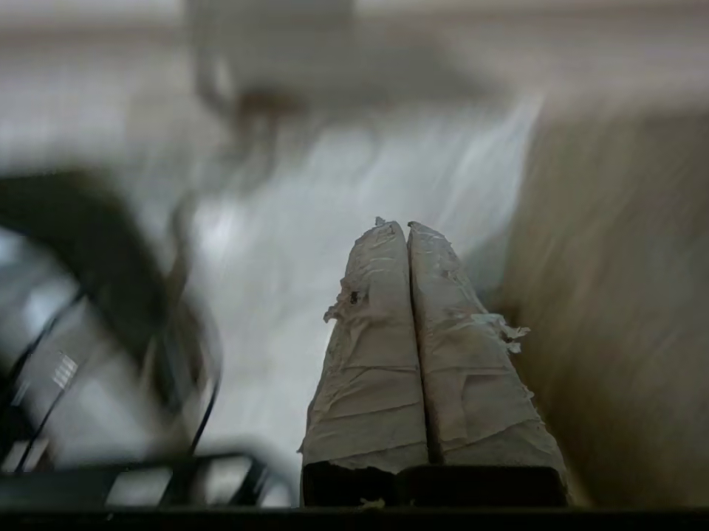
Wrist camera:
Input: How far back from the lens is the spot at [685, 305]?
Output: 42.3 centimetres.
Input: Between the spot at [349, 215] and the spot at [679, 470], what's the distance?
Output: 46.9 centimetres.
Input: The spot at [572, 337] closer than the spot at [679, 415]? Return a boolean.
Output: False
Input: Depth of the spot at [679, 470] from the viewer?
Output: 46.7 centimetres.
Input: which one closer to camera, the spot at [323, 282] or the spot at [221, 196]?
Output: The spot at [221, 196].
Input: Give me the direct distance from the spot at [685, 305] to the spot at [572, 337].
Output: 20.5 centimetres.
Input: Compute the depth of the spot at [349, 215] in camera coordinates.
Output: 65.1 centimetres.
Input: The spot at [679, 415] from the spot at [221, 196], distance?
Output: 55.5 centimetres.
